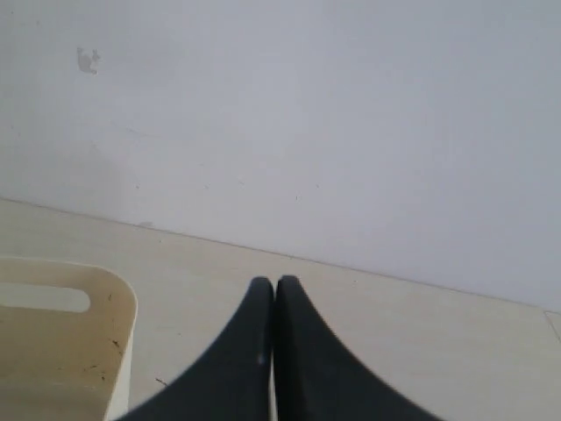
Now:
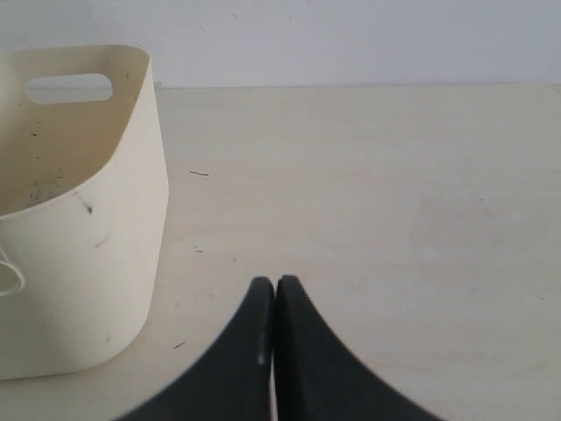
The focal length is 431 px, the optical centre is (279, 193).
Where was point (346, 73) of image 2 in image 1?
[349, 259]
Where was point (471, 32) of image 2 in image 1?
[478, 253]
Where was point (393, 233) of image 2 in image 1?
out of view
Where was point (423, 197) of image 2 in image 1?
out of view
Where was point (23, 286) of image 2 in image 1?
out of view
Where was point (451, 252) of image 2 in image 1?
out of view
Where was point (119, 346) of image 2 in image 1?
out of view
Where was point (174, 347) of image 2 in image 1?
out of view
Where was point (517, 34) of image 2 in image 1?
[524, 264]
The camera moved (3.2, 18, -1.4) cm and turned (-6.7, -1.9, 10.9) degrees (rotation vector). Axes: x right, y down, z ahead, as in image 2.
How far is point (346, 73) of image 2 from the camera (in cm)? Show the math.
Same point in image 1: (349, 259)
Lens distortion: small
Without the rotation = (349, 259) rotated by (6.7, 1.9, -10.9) degrees = (369, 193)
Disparity in y = 193 - 73 = 120 px
Pixels from centre = 193 - 193 = 0 px
Depth = (focal length * move down - pixels from centre * move ahead) / disparity = (431 * 18 - 0 * (-1.4)) / 120 = (7758 - 0) / 120 = 7758 / 120 = 64.7 cm
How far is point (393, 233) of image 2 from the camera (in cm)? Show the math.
Same point in image 1: out of view, so can't triangulate
Depth: about 38.7 cm
